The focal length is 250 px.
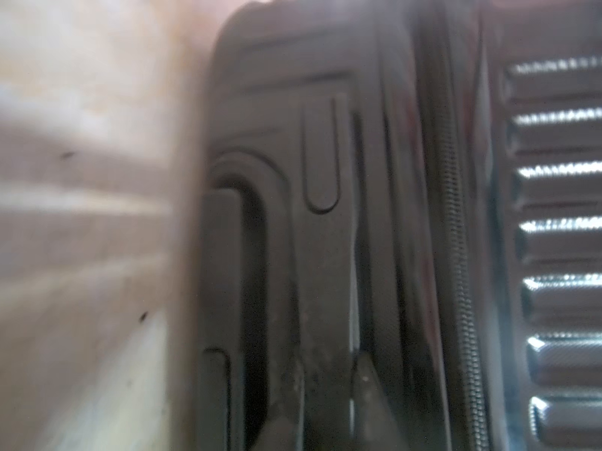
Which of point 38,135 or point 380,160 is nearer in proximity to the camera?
point 38,135

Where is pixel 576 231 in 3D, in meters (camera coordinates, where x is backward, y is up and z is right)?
(-0.077, -0.002, 0.094)

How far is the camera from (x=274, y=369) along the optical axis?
99 mm

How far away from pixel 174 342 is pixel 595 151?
170mm

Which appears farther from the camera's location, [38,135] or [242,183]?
[242,183]

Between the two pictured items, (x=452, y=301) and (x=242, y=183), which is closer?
(x=452, y=301)

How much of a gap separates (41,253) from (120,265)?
2.1 centimetres

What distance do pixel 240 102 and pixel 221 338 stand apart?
93 mm

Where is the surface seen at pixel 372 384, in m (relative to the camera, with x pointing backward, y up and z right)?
(-0.074, -0.044, 0.022)

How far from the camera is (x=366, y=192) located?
0.314 ft

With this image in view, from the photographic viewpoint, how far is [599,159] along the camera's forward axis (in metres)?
0.074

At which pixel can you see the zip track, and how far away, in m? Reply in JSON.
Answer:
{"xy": [457, 274], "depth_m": 0.084}

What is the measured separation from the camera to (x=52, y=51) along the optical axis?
7.1cm

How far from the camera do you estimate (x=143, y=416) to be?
0.318 ft

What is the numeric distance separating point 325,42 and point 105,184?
9.4 centimetres

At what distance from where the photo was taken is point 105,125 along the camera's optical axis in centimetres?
8.4

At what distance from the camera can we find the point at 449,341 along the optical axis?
84 mm

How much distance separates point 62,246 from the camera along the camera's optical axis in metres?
0.074
